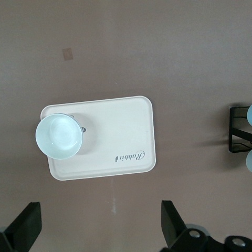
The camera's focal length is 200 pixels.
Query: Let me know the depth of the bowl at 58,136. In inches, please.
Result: 21 inches
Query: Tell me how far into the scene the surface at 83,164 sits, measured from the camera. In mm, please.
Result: 584 millimeters
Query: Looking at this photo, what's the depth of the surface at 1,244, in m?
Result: 0.09 meters
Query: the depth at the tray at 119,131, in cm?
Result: 57 centimeters
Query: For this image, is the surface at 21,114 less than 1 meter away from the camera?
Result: yes
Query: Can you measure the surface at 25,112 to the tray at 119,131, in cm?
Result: 27 centimeters
